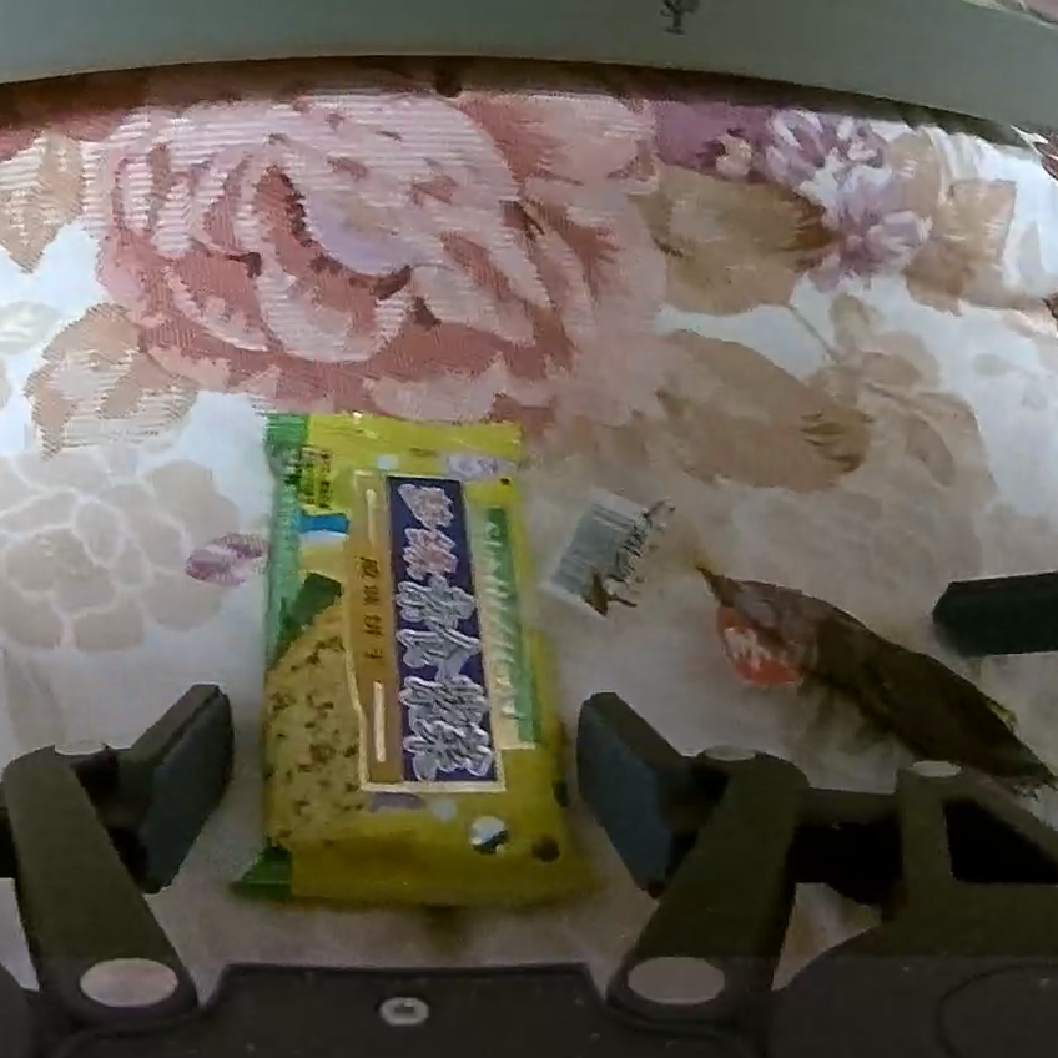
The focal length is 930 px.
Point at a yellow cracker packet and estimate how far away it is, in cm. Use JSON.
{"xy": [411, 730], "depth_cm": 15.1}
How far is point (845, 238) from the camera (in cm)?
24.2
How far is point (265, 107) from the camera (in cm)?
21.2
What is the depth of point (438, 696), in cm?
15.6
